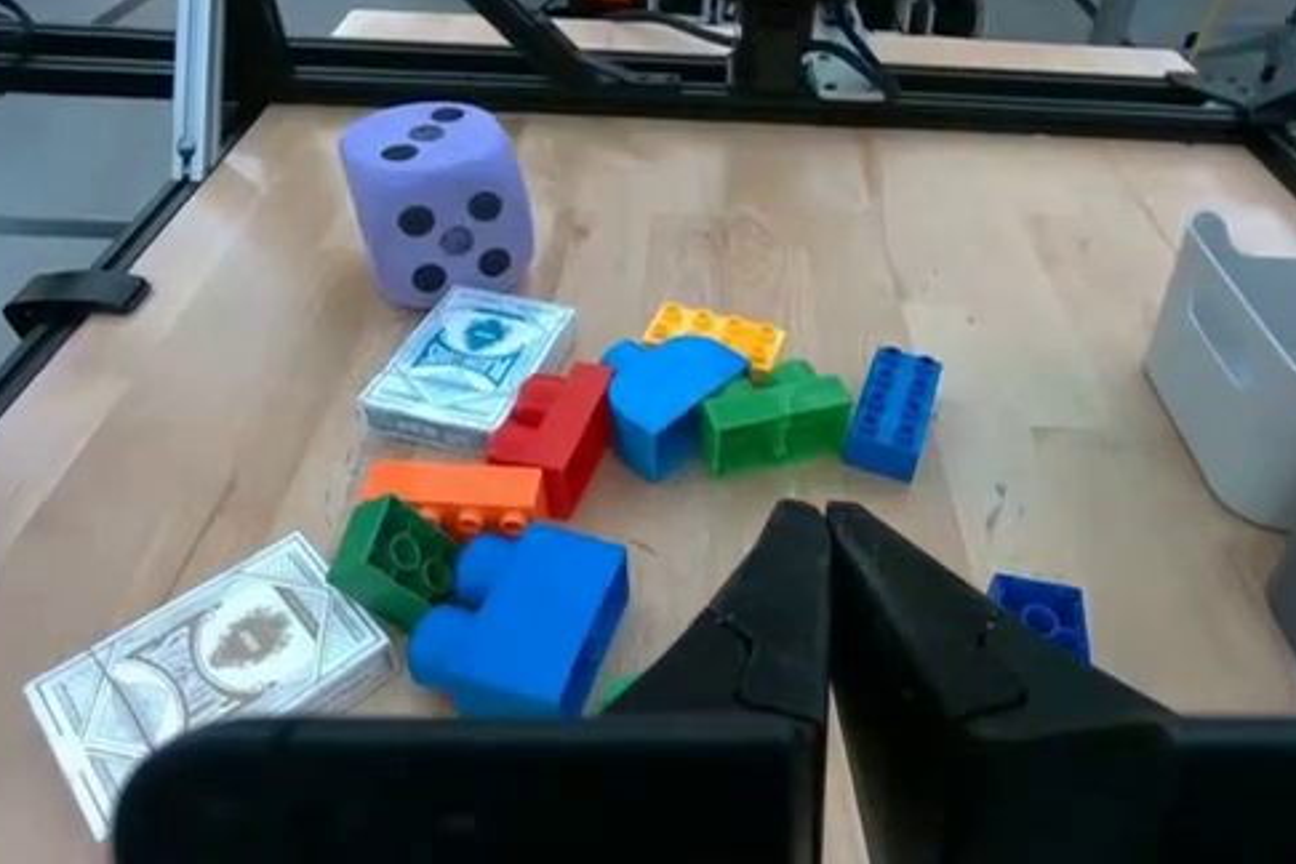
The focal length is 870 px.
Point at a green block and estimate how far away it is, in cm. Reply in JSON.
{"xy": [774, 422], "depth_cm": 36.7}
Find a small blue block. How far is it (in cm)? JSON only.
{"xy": [894, 412], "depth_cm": 38.2}
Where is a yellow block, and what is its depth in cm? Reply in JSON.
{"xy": [745, 334], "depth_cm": 41.3}
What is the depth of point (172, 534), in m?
0.335
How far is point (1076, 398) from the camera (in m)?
0.427
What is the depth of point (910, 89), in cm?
66.1
